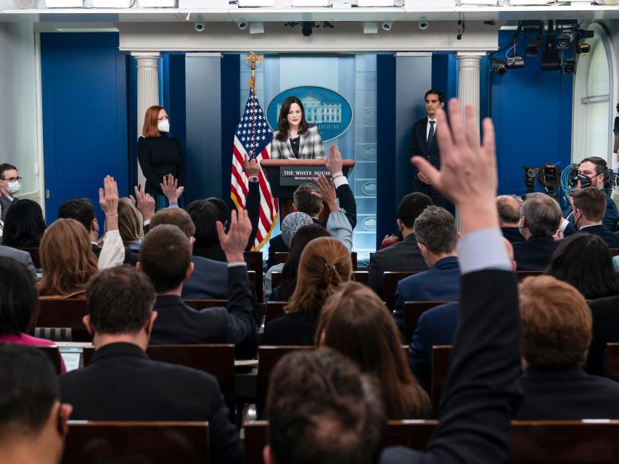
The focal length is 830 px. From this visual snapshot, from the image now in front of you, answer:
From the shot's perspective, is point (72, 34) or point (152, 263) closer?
point (152, 263)

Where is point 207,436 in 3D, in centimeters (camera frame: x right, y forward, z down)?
(-23, 182, 45)

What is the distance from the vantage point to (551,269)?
3.58 metres

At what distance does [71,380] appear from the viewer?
6.79 ft

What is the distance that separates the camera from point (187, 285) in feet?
13.0

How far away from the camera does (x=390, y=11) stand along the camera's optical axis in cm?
850

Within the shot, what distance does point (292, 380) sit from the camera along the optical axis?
112 cm

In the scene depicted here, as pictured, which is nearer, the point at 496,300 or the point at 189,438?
the point at 496,300

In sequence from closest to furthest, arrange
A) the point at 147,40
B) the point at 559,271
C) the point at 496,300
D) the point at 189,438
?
the point at 496,300
the point at 189,438
the point at 559,271
the point at 147,40

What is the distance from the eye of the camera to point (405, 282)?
3.69 metres

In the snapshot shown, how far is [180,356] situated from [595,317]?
1.55m

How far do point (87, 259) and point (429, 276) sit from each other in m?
1.55

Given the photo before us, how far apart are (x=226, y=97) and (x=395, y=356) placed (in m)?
8.42

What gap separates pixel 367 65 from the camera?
1050cm

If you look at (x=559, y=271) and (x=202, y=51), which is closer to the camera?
(x=559, y=271)

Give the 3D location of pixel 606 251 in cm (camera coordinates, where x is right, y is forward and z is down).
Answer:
(123, 344, 8)

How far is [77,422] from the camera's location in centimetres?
179

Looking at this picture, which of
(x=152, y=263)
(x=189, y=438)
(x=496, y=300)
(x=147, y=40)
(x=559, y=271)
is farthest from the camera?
(x=147, y=40)

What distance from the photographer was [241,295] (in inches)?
126

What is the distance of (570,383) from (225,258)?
3.02 meters

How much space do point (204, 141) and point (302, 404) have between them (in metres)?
9.25

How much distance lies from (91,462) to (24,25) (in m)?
9.35

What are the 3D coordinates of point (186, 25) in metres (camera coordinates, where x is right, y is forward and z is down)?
(-1.37, 9.23, -2.31)
